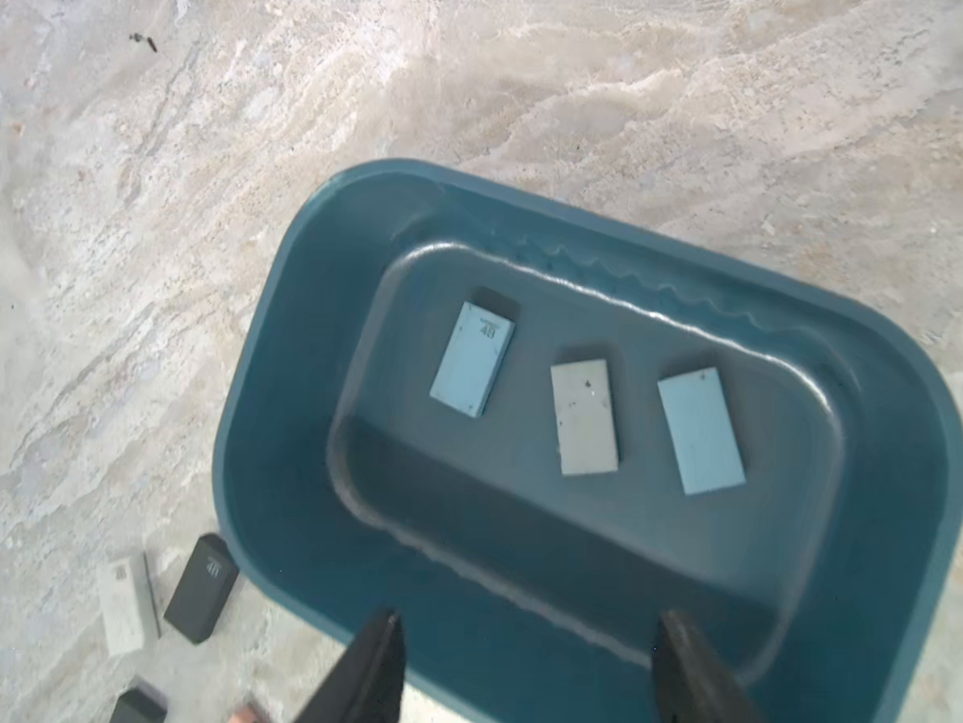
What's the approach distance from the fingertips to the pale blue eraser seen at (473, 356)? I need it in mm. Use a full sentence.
Along where the gripper points, the separation between its tips and the pale blue eraser seen at (473, 356) is 153 mm.
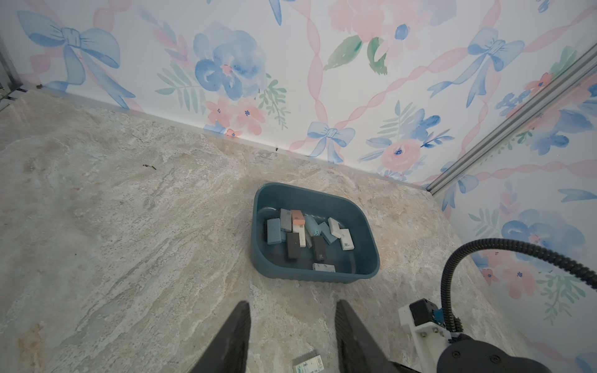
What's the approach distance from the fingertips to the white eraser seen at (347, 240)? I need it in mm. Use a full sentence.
Along where the gripper points, the separation between its tips and the white eraser seen at (347, 240) is 299 mm.
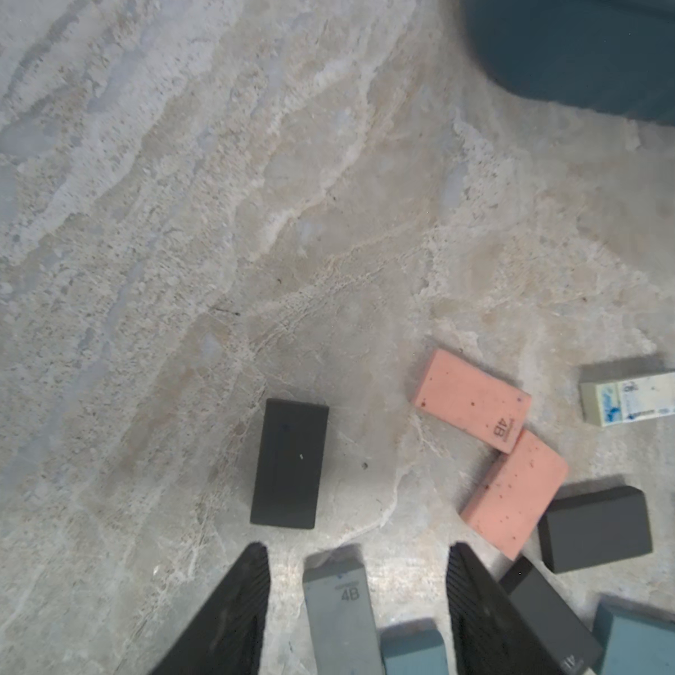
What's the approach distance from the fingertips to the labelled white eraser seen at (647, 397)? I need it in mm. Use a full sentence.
Along where the gripper points, the separation between its tips and the labelled white eraser seen at (647, 397) is 68 mm.
